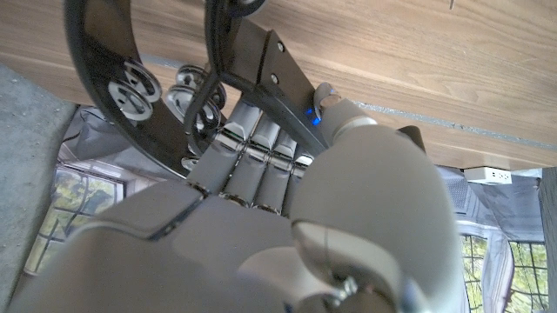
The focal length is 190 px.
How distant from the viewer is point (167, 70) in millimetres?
320

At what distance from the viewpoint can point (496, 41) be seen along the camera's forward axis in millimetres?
221

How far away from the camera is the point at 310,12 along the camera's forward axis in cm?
20.5

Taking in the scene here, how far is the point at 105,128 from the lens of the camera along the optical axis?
0.484 m

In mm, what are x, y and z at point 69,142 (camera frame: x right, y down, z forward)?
(-512, -47, 464)

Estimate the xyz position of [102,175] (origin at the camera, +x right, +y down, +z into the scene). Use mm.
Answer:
(-406, 25, 436)

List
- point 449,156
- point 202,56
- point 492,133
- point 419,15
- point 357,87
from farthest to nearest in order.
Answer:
point 449,156 → point 492,133 → point 357,87 → point 202,56 → point 419,15

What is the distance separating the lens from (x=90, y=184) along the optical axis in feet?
1.434

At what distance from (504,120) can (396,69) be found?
303mm

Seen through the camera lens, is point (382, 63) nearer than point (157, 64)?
Yes

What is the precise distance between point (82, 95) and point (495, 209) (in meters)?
1.353

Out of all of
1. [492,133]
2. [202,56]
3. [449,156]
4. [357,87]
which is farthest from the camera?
[449,156]

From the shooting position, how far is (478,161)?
66.2 cm

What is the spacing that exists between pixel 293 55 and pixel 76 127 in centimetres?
57.5

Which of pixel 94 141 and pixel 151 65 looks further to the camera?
pixel 94 141

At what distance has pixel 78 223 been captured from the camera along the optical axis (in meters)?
0.420

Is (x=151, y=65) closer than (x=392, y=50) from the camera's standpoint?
No

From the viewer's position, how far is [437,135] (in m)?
0.481

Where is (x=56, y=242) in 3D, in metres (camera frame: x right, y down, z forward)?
(-0.487, 0.158, 0.416)

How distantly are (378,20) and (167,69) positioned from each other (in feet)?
1.017

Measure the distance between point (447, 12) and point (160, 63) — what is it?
0.375 m

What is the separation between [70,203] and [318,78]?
1.902ft

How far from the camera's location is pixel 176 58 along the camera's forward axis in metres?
0.290
